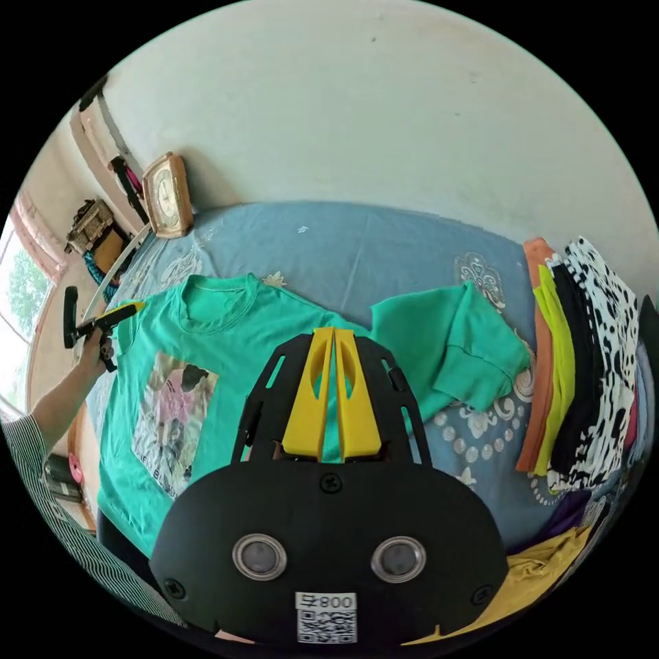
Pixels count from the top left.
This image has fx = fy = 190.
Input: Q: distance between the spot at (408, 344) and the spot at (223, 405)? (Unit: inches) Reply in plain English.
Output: Roughly 17.5 inches.
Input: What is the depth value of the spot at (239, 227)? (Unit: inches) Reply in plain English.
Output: Estimated at 28.5 inches.
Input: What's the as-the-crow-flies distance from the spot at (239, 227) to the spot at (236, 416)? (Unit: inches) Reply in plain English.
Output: Roughly 30.4 inches in a straight line.
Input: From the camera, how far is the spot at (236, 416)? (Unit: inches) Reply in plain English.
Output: 15.4 inches.
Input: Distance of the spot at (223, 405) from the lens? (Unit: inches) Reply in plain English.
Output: Depth: 16.1 inches.
